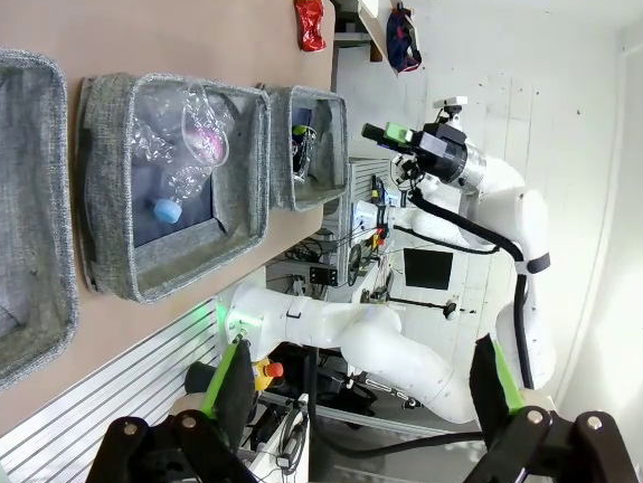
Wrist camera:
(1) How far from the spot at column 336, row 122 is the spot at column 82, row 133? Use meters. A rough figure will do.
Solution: About 0.6 m
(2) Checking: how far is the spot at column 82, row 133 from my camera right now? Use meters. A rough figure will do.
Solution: About 0.3 m
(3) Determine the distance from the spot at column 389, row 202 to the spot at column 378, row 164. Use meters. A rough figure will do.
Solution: About 0.3 m
